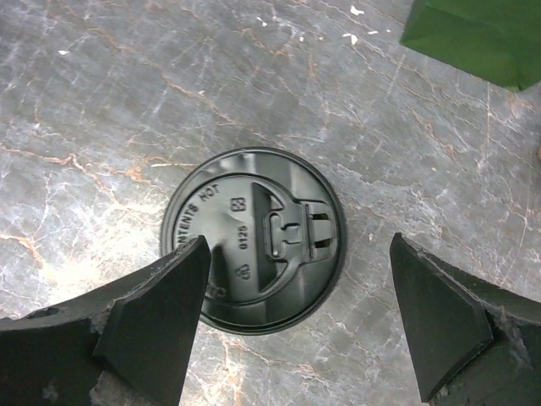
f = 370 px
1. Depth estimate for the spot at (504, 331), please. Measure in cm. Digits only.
6
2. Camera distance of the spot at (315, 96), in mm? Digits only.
284
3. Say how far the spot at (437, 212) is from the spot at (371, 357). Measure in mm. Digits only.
121
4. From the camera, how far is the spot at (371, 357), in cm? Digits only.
26
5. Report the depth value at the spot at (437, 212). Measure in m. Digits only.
0.28
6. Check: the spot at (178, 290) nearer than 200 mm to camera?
yep
